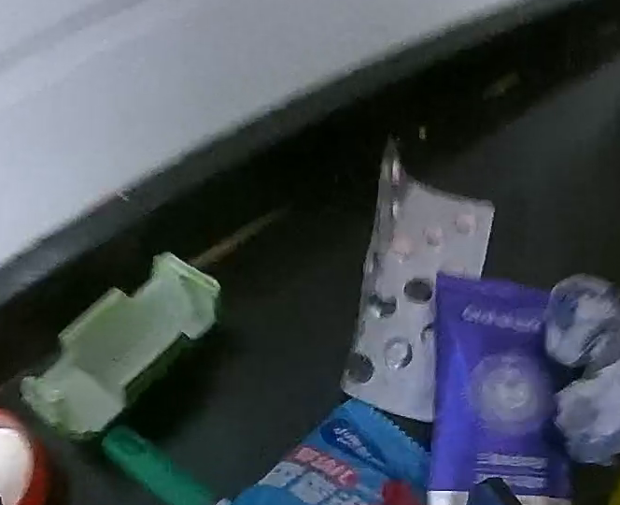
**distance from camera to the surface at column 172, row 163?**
223 mm

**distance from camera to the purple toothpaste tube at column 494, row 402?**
181 mm

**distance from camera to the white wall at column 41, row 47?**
159 mm

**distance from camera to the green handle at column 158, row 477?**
172 mm

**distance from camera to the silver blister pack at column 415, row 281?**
225 mm

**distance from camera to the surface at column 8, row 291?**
190 mm

